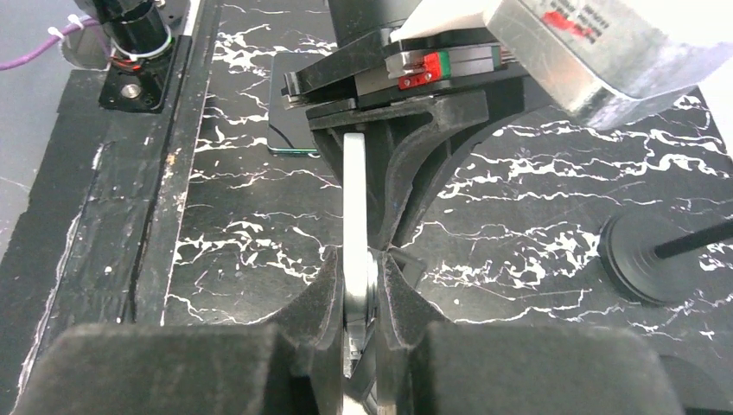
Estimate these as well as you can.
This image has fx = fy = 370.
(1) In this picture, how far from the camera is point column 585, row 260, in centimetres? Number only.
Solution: 42.3
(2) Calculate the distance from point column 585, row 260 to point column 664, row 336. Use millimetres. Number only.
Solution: 109
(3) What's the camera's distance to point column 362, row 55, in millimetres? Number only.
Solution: 127
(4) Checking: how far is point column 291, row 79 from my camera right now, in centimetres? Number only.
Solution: 17.0
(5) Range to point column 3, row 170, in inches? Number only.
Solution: 15.4
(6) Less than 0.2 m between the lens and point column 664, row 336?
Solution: No
